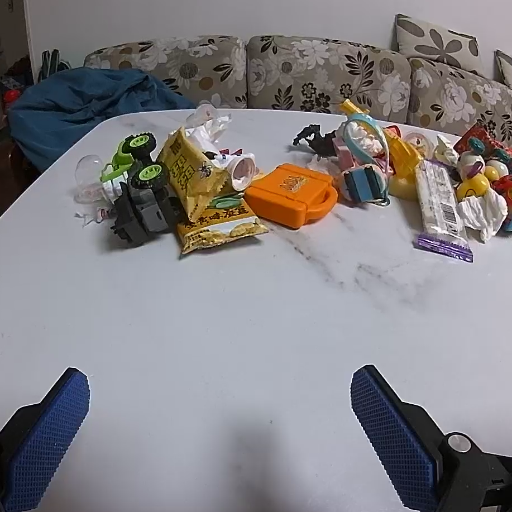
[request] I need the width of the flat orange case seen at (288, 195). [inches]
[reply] 2.9 in
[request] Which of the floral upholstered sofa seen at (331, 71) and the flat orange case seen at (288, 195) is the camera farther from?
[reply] the floral upholstered sofa
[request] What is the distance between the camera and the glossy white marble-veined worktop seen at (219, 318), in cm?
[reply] 22.0 cm
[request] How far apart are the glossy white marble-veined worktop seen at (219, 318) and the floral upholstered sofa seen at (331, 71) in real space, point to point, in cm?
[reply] 150.1 cm
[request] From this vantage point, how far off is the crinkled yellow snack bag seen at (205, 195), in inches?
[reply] 10.4 in
